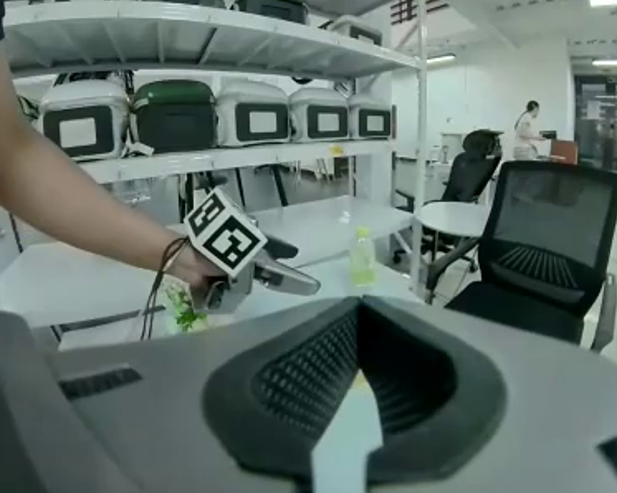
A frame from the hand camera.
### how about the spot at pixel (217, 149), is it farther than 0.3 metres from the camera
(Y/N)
Y

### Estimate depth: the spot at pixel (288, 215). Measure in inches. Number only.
54.9

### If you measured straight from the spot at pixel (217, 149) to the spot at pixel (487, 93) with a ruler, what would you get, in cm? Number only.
473.1

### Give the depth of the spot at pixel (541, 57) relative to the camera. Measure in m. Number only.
2.112

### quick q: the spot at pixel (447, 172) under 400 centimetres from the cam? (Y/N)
Y

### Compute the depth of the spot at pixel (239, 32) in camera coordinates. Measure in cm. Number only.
59.6

